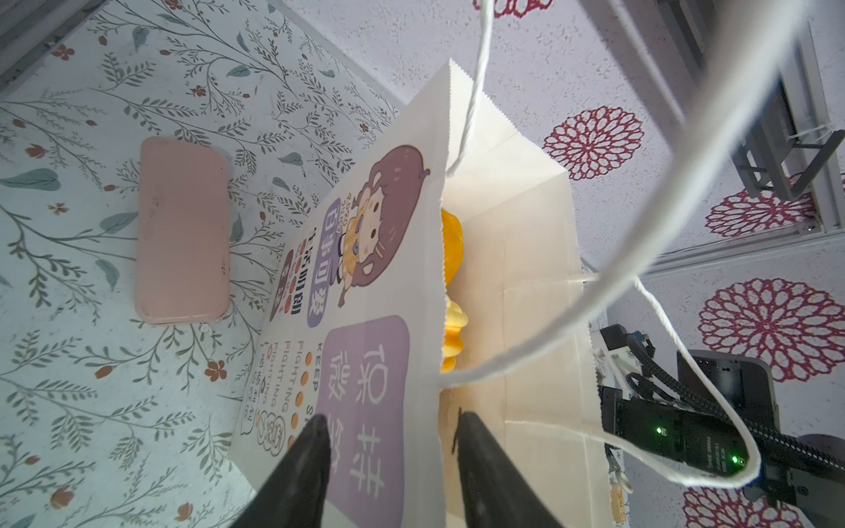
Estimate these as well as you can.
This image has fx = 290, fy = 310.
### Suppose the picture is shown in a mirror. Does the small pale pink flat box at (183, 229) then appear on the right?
Yes.

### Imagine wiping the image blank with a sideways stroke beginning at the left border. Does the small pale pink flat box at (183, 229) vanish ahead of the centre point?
Yes.

